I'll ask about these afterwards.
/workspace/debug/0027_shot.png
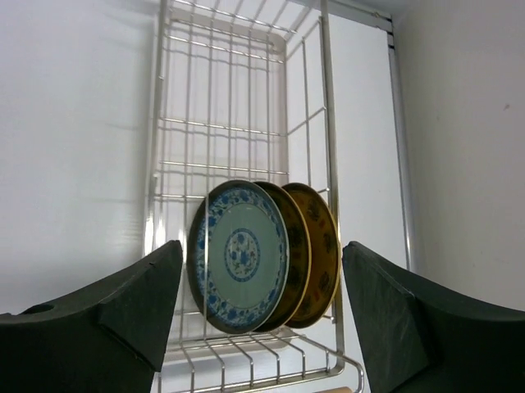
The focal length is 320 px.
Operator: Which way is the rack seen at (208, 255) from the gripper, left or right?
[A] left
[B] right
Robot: A
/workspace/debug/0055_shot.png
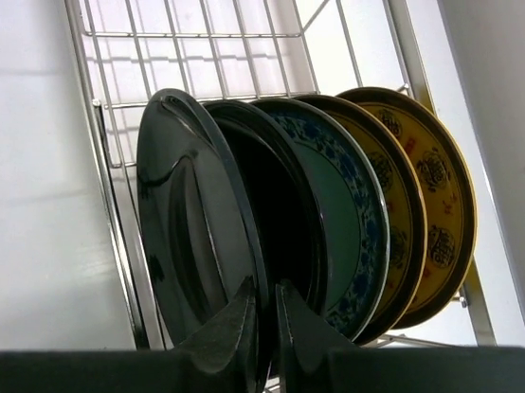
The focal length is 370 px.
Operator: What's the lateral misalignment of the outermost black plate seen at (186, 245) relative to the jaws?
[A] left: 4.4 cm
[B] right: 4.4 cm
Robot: A
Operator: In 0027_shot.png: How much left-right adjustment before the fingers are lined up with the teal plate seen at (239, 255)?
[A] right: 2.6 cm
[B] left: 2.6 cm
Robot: B
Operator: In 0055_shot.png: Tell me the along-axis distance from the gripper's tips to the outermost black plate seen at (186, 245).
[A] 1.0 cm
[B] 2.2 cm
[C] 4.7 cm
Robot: C
